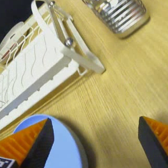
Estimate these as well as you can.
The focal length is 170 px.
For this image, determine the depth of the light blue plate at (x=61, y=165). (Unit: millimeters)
Close to 231 mm.
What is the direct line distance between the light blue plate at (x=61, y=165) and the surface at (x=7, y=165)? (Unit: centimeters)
Roughly 18 cm in a straight line.
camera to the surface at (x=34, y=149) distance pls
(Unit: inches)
4 in or so.
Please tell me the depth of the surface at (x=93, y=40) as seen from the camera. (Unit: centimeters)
32 cm, roughly.
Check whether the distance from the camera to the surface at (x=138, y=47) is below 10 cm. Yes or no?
no
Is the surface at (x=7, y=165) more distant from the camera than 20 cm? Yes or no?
no
